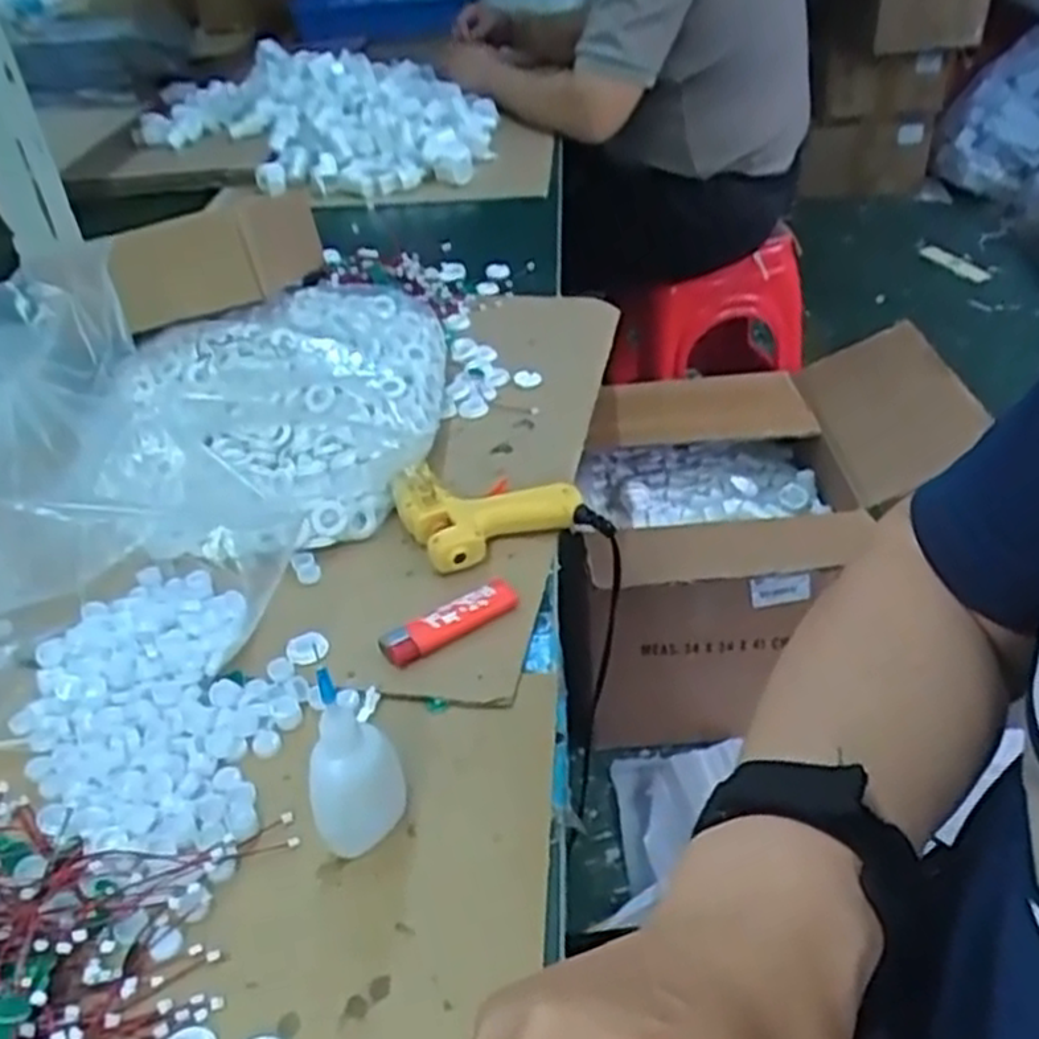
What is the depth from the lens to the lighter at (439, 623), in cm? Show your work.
Edge pixels: (385, 657), (514, 590)
Real span across the view ≈ 8.2 cm
Span in pixels = √((514 − 385)² + (657 − 590)²) = 145 px
Focal length ≈ 930 px
Depth = focal length × real span / span in pixels = 930 × 8.2 / 145 = 52.6 cm
